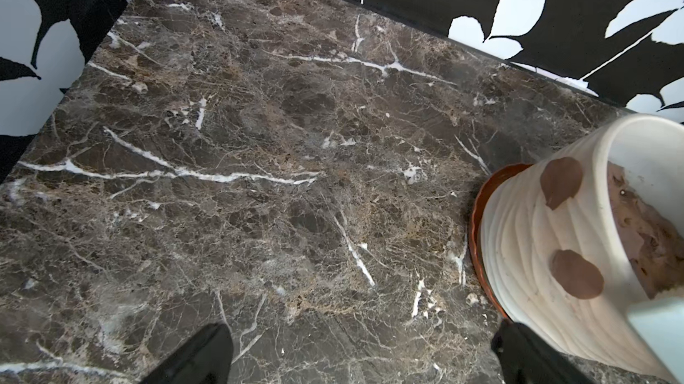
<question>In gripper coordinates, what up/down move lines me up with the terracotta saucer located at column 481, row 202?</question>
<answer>down by 0.100 m</answer>
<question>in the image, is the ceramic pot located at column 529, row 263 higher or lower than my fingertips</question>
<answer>higher</answer>
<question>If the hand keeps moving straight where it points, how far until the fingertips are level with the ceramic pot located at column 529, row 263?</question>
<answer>0.131 m</answer>
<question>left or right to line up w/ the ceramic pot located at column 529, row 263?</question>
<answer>right</answer>
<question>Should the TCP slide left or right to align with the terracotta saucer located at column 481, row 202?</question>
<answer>right</answer>
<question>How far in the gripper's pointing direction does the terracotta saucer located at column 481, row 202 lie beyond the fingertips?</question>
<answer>0.241 m</answer>
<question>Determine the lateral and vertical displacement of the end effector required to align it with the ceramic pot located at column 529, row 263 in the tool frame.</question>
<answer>right by 0.151 m, down by 0.093 m</answer>
